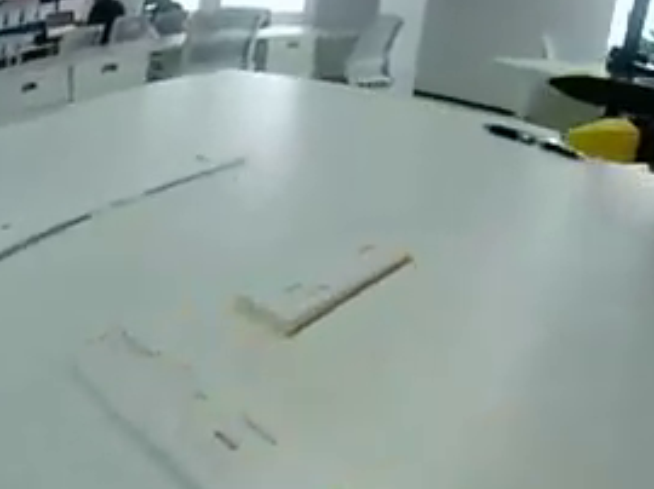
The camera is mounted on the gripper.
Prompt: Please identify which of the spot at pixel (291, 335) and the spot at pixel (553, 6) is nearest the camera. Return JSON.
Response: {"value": "spot at pixel (291, 335)"}

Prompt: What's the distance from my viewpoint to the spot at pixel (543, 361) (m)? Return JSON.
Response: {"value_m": 0.221}

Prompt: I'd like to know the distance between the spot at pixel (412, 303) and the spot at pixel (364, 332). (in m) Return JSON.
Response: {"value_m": 0.038}

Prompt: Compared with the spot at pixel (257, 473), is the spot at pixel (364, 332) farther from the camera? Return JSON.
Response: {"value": true}

